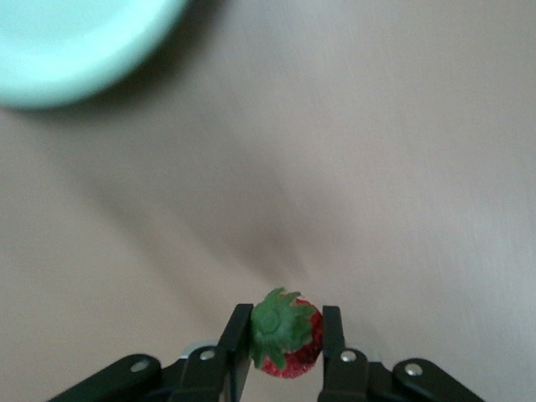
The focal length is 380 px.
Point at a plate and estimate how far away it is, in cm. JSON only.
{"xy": [75, 31], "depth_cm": 19.3}
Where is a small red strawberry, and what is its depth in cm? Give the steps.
Position in the image: (288, 336)
Endpoints: (284, 378), (287, 292)
Apparent span = sqrt((287 - 284)^2 + (378 - 292)^2) = 86 px
Actual span: about 3.1 cm
Depth = focal length * actual span / apparent span = 380 * 3.1 / 86 = 13.7 cm
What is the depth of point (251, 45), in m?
0.191
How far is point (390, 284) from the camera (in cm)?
20.1
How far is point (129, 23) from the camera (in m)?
0.181
